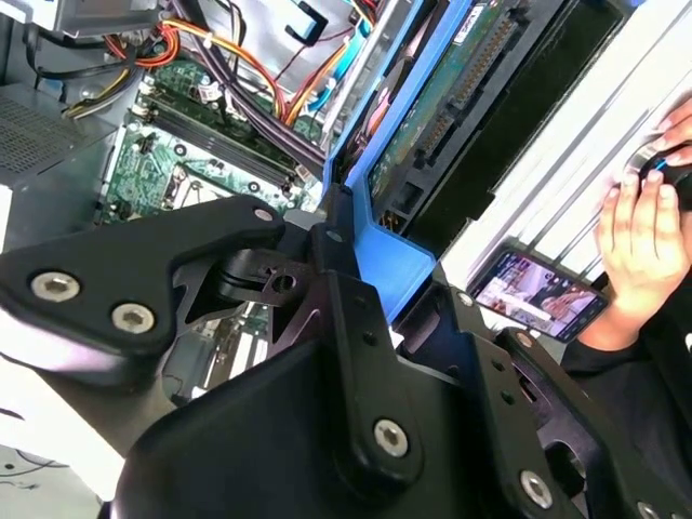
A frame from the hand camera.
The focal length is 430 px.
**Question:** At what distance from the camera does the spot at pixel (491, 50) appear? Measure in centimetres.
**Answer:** 11.1 centimetres

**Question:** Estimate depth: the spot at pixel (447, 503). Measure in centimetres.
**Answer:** 6.7 centimetres

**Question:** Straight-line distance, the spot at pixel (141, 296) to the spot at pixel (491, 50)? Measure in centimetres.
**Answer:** 10.3 centimetres

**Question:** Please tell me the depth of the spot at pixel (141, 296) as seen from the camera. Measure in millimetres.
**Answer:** 71 millimetres

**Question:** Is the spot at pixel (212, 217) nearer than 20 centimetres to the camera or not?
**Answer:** Yes

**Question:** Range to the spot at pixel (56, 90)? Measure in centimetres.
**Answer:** 37.5 centimetres

